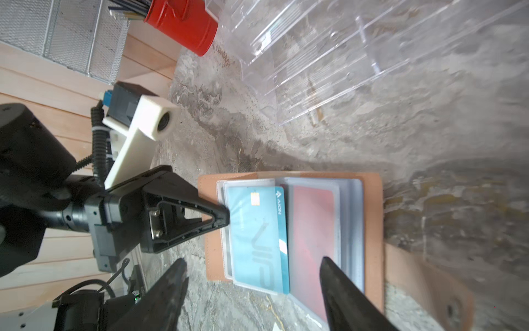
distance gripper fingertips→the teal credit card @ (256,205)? 6.2cm.
